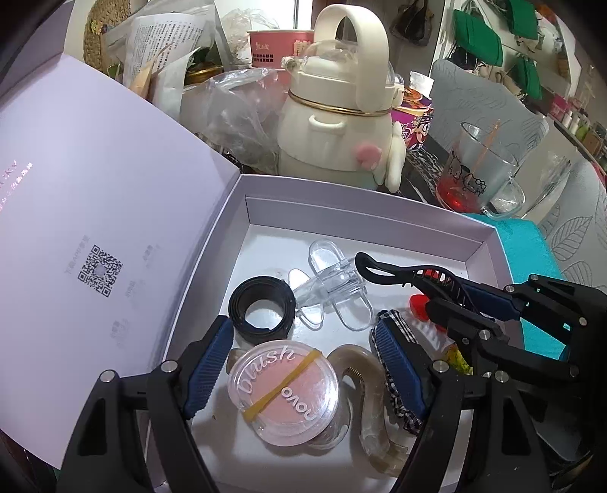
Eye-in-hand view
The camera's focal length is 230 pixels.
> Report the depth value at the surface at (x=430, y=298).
Approx. 13.3 centimetres
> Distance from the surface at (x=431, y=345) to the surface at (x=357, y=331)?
Approx. 6.2 centimetres
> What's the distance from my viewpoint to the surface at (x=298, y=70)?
Approx. 11.8 centimetres
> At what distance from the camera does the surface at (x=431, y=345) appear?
Approx. 14.9 centimetres
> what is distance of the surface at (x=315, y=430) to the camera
Approx. 8.6 centimetres
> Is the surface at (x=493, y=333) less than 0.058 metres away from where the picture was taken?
No
